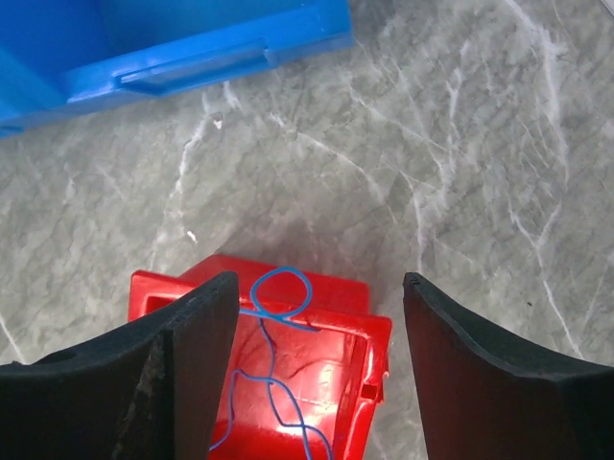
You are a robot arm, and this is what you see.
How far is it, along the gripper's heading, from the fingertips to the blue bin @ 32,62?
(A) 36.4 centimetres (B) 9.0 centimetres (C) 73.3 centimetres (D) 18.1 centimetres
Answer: (B) 9.0 centimetres
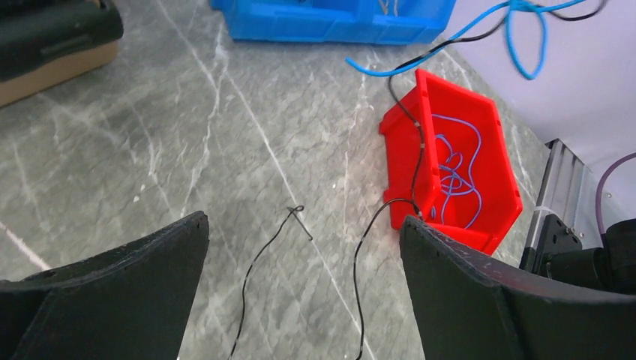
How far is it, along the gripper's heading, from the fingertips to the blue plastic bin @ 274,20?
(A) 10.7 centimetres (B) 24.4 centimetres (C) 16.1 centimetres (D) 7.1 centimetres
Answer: (B) 24.4 centimetres
